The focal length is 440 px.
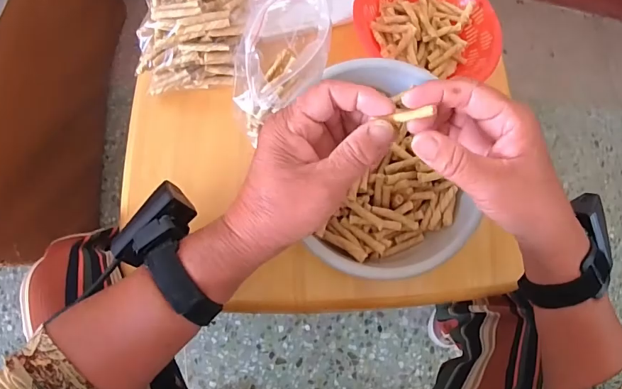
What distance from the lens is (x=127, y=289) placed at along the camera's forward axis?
0.909 feet

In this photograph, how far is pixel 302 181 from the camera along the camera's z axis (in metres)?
0.268

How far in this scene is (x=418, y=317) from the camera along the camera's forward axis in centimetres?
82.9

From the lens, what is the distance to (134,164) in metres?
0.415

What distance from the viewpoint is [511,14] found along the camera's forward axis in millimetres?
934

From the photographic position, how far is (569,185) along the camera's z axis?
2.929 ft

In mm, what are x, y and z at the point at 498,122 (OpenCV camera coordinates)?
(120, -45, 258)

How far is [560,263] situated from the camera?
0.855 ft

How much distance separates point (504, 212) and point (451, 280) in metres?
0.177

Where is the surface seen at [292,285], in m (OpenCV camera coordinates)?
(-0.018, 0.085, 0.402)

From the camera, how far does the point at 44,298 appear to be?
0.305 metres

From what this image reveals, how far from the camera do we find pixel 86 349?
259 millimetres

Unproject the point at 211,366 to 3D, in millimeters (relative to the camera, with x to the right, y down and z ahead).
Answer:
(-194, 332, 783)

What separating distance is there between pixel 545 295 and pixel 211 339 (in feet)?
2.165
